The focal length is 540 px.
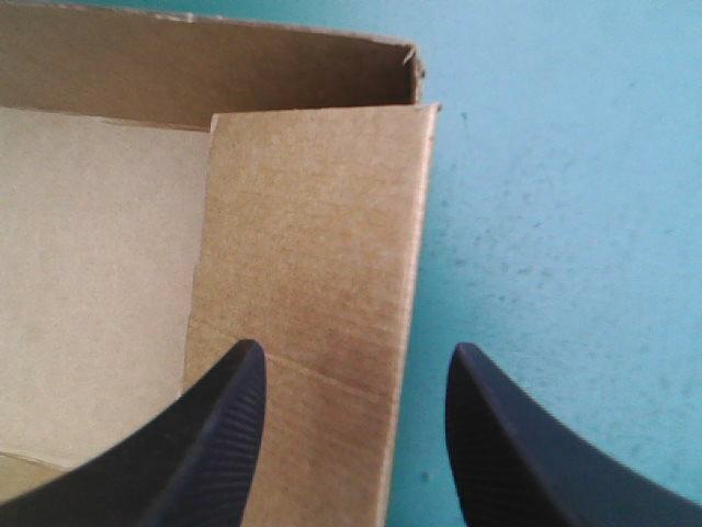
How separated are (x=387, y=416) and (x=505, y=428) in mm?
63

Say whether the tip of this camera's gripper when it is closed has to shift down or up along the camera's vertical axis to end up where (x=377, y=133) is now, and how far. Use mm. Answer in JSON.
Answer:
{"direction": "up", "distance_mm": 61}

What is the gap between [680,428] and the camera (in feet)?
0.802

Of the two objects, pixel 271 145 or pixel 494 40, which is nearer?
pixel 271 145

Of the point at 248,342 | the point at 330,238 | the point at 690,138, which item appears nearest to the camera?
the point at 248,342

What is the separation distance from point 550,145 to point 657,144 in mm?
46

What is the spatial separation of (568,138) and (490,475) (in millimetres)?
194

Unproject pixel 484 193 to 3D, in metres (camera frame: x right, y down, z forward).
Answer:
(0.063, -0.021, 0.253)

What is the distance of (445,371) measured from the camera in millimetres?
256

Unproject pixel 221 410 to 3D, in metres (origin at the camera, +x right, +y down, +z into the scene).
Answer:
(-0.021, 0.028, 0.088)

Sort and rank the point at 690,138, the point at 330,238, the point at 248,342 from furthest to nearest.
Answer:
the point at 690,138
the point at 330,238
the point at 248,342

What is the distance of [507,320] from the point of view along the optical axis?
253mm

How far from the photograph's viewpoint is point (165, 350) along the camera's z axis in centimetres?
27.0

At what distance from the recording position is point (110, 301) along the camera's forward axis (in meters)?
0.273

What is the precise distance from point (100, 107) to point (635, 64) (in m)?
0.245

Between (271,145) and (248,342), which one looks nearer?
(248,342)

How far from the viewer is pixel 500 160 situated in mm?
251

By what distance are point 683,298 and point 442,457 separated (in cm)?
13.1

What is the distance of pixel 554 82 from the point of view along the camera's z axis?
24.8 centimetres

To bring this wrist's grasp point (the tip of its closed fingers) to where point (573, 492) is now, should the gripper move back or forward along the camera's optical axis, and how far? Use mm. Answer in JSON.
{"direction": "back", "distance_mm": 55}

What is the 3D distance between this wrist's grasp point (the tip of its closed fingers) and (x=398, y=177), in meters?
0.054

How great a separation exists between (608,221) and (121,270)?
0.233 metres

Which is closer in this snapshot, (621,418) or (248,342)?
(248,342)

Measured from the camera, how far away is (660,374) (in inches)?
9.65

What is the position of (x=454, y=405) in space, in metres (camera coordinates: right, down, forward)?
(0.022, 0.034, 0.112)

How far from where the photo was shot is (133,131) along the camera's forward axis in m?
0.271

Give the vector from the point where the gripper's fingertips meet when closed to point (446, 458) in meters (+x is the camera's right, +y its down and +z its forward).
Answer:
(0.044, 0.071, 0.134)
